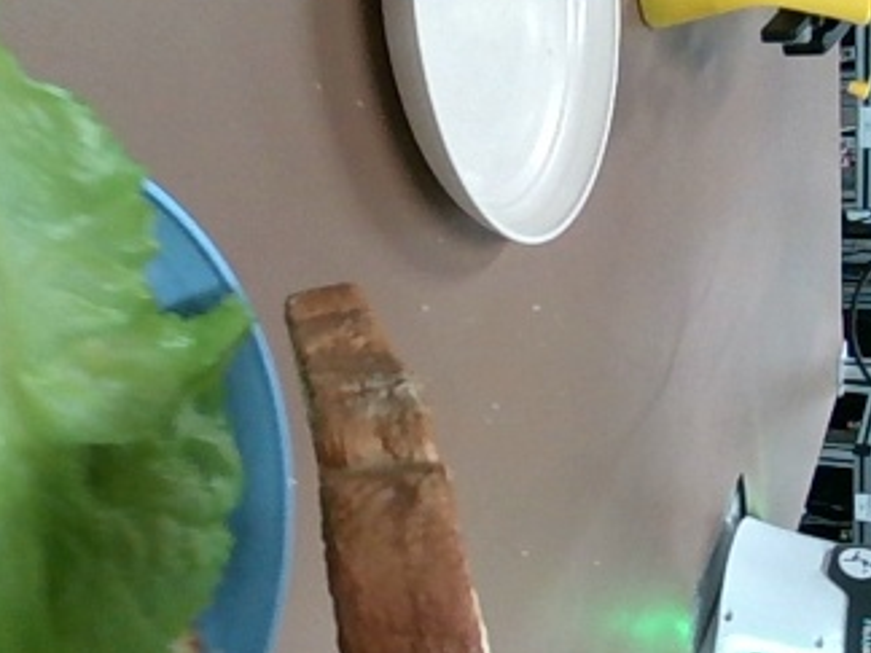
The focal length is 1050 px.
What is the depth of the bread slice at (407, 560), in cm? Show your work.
True size ≈ 1.7 cm
Endpoints: (330, 576), (464, 549)
Size in the image = √((464 − 330)² + (576 − 549)²) = 137 px
Depth = focal length × true size ÷ size in the image = 1050 × 1.7 ÷ 137 = 13.0 cm
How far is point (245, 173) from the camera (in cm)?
32.2
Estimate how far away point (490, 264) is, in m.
0.479
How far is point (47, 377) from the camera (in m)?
0.216
